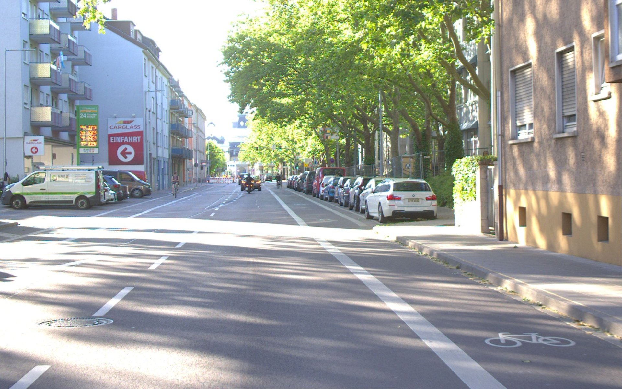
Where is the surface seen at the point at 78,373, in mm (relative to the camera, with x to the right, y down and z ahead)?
(-1738, 1371, 8376)

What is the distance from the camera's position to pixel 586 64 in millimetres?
17681

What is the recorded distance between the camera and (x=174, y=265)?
17.7 meters

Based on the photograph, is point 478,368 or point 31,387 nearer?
point 31,387

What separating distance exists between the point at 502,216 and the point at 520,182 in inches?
93.5

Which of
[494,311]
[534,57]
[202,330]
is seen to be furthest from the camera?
[534,57]

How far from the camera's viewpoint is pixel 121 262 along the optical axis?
18.2 m

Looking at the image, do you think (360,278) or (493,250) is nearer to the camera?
(360,278)

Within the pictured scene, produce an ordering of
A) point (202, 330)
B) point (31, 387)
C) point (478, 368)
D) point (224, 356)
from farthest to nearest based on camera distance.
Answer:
point (202, 330) → point (224, 356) → point (478, 368) → point (31, 387)

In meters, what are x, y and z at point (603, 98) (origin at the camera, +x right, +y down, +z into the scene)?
(4.51, -1.40, 17.02)

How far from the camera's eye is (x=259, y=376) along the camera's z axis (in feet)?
26.9

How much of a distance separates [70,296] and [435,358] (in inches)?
233

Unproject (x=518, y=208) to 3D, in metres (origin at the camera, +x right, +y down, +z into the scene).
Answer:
(4.24, 0.35, 22.44)

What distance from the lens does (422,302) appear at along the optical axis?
12772 mm

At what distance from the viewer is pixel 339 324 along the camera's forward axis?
11.0 meters

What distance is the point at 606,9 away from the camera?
16666mm

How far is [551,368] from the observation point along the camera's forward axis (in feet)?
28.1

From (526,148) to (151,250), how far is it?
297 inches

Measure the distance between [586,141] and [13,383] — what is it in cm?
1205

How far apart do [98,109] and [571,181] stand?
6237 centimetres

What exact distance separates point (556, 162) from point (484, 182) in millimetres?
6276

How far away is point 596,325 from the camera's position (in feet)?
35.4

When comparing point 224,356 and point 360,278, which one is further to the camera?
point 360,278
